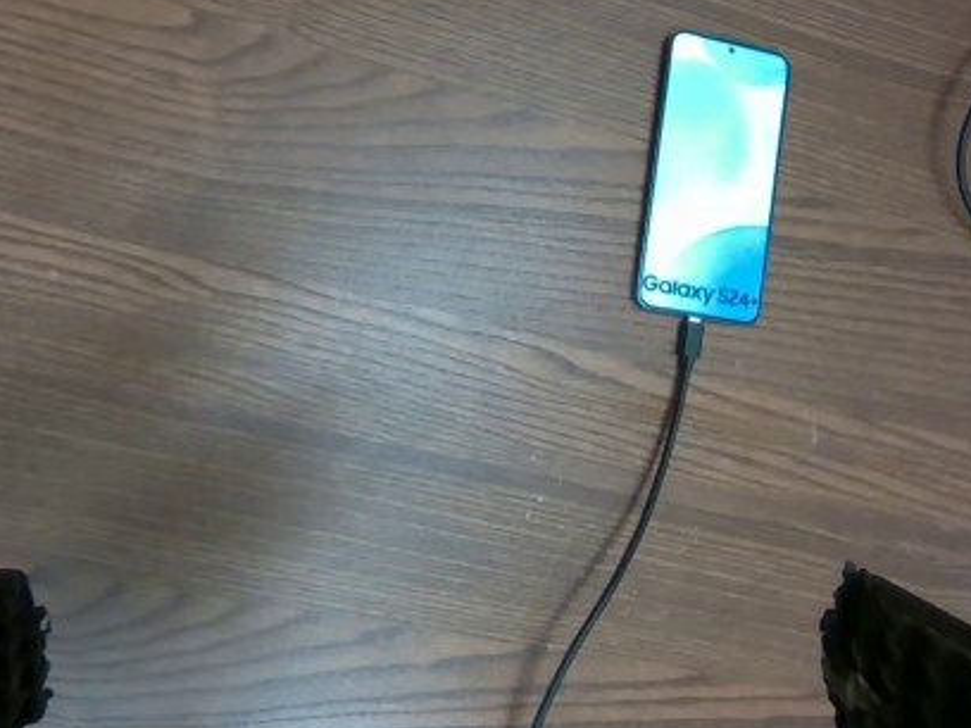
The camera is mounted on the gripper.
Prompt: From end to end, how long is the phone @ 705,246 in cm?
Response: 15.6

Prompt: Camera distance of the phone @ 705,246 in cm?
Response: 42.8

